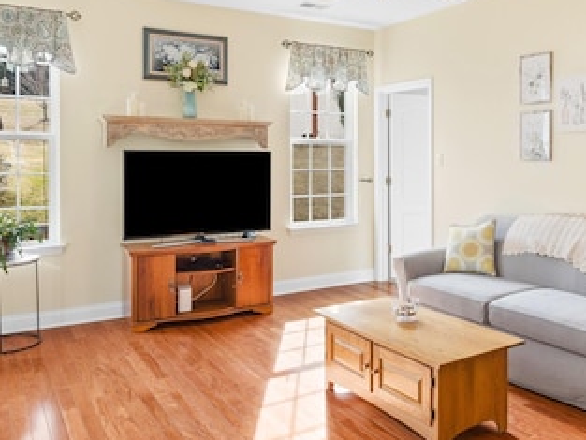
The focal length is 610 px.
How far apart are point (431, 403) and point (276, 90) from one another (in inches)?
148

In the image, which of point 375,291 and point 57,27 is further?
point 375,291

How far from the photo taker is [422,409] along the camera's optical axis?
2.83m

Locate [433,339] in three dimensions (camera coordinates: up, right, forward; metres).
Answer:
(-0.59, 0.70, 2.96)

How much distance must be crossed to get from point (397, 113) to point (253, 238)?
6.81 ft

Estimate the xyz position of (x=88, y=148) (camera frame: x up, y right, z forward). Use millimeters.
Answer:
(582, -1588, 5141)

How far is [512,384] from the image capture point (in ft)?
11.6

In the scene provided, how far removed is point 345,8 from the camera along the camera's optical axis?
18.0 feet

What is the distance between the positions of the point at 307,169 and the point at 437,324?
315cm

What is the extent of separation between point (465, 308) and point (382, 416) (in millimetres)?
997

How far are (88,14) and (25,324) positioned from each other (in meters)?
2.46

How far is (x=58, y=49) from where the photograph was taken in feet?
16.1

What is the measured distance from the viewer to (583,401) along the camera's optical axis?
3.07m

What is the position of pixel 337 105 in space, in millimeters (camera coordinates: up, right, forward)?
(1179, 480, 6182)

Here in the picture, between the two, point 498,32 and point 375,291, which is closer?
point 498,32

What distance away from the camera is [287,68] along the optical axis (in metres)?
5.80

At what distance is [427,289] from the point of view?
13.7 feet

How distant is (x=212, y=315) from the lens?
16.9ft

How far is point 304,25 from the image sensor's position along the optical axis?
585cm

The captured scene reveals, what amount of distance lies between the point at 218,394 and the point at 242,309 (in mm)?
1692
